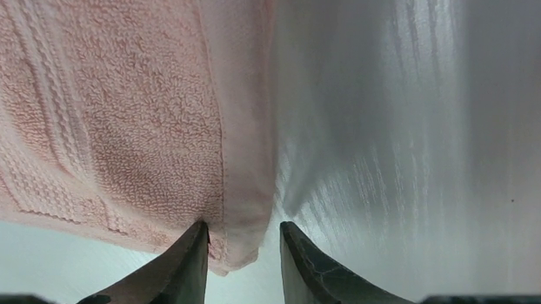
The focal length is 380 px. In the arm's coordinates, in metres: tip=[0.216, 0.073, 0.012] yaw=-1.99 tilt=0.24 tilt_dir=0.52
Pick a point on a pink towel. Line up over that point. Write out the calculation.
Pink towel: at (76, 119)
Where the gripper would land: (244, 221)
Gap right in the image ≈ -0.059 m
Gap up in the image ≈ 0.043 m
Image right, in the arm's axes = (cos(yaw), sin(yaw)) = (cos(-1.99), sin(-1.99)) = (-0.407, -0.913)
Image up, in the arm's axes = (-sin(yaw), cos(yaw)) = (0.913, -0.407)
Move = gap right × image right + gap up × image up = -0.059 × (-0.407, -0.913) + 0.043 × (0.913, -0.407) = (0.063, 0.036) m
Goal = tip + move = (0.216, 0.073) + (0.063, 0.036) = (0.279, 0.109) m
Distance to move = √(0.063² + 0.036²) = 0.073 m
Lined up before the move (within 0.02 m)? 0.073 ≥ 0.02, so no
